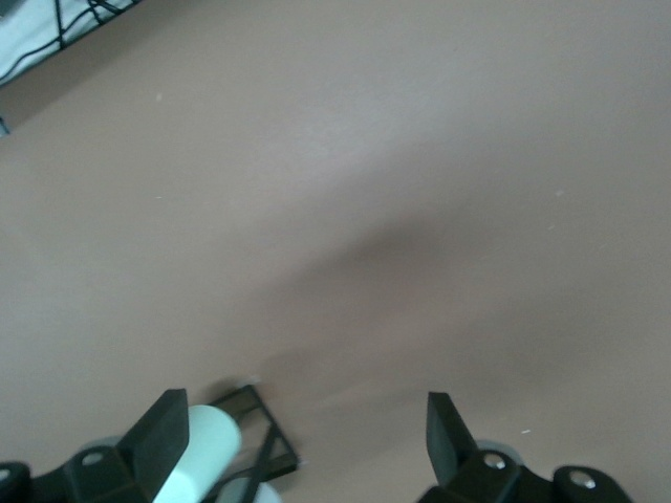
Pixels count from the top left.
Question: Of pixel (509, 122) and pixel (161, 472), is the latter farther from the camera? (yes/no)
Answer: No

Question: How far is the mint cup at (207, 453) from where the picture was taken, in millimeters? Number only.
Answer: 397

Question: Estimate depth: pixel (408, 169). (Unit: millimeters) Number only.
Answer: 446

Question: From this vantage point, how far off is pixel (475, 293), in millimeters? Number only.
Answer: 473

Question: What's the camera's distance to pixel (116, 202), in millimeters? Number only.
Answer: 476

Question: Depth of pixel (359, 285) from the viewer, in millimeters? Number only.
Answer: 480

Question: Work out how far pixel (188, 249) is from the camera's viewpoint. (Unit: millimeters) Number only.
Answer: 484

